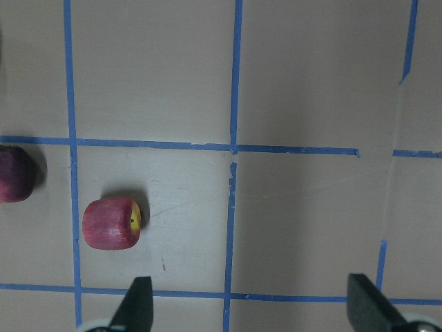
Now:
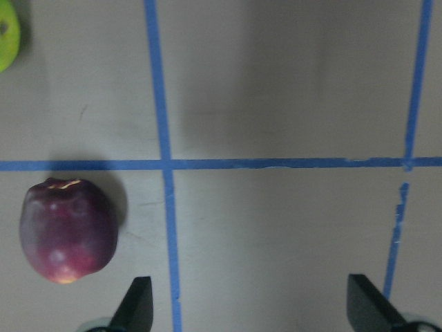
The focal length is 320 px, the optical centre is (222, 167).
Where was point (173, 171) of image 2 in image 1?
[76, 146]
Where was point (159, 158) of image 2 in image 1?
[68, 137]
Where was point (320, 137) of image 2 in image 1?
[171, 128]
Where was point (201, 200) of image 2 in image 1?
[94, 167]
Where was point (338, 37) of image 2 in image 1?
[177, 66]
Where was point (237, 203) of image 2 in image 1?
[119, 171]
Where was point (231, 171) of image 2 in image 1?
[114, 148]
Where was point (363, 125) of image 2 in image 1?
[199, 121]
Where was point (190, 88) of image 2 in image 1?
[88, 94]
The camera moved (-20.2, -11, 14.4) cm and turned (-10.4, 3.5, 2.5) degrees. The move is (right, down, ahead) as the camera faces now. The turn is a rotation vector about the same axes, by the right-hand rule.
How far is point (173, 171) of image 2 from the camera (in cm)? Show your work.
Match in image 1: (76, 146)
Lens distortion: small
Corrected for the turn = (76, 146) rotated by (10.4, -3.5, -2.5) degrees = (45, 92)
Parallax in x = 45 - 173 = -128 px
Pixels from centre = 45 - 222 = -177 px
Depth = (focal length * move right - pixels from centre * move ahead) / parallax = (320 * (-20.2) - (-177) * 14.4) / (-128) = (-6464 - (-2548.8)) / (-128) = -3915.2 / (-128) = 30.6 cm
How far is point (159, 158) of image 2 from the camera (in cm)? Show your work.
Match in image 1: (68, 137)
Lens distortion: small
Corrected for the turn = (68, 137) rotated by (10.4, -3.5, -2.5) degrees = (35, 82)
Parallax in x = 35 - 159 = -124 px
Pixels from centre = 35 - 222 = -187 px
Depth = (focal length * move right - pixels from centre * move ahead) / parallax = (320 * (-20.2) - (-187) * 14.4) / (-124) = (-6464 - (-2692.8)) / (-124) = -3771.2 / (-124) = 30.4 cm
